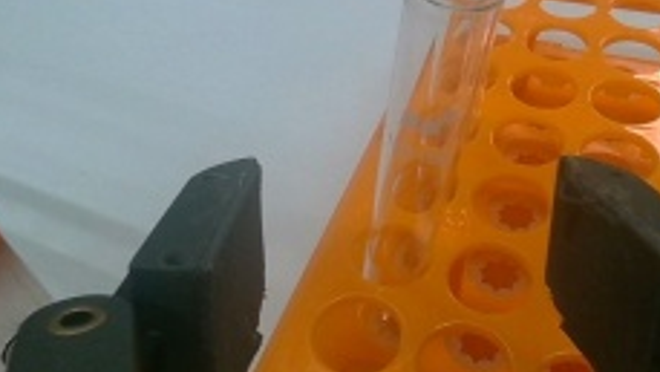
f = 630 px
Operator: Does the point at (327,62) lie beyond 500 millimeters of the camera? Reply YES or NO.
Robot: NO
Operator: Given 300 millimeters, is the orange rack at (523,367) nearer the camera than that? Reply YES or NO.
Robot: YES
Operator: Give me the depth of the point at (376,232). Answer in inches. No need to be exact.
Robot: 6 inches
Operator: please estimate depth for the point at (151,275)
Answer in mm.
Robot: 77 millimeters
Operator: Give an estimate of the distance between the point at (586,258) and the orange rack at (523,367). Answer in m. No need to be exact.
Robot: 0.04 meters
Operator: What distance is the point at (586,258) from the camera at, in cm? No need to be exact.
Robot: 9 centimeters
